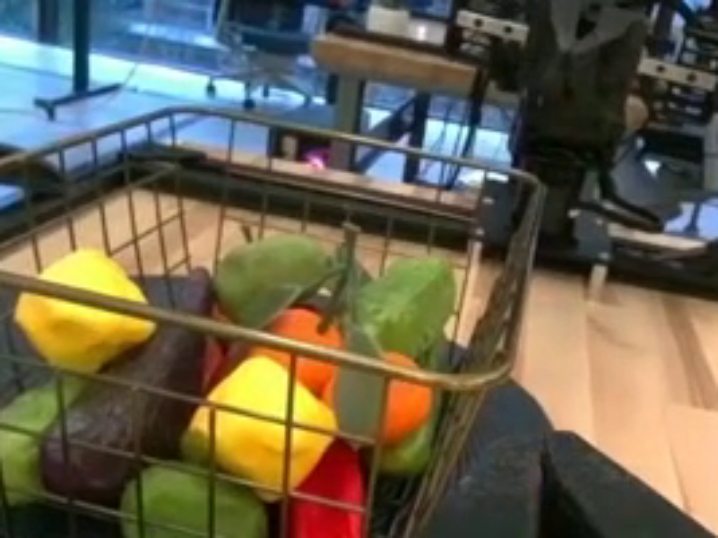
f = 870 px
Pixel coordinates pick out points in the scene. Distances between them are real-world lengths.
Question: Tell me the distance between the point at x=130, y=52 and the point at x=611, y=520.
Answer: Looks like 484 cm.

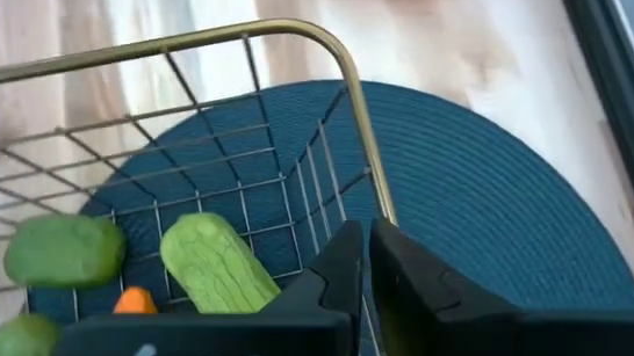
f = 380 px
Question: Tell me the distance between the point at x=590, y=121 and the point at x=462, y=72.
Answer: Looks like 10 cm.

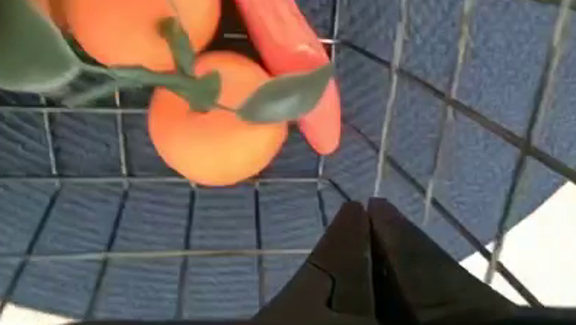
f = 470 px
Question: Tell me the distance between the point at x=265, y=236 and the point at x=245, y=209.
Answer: Looks like 2 cm.

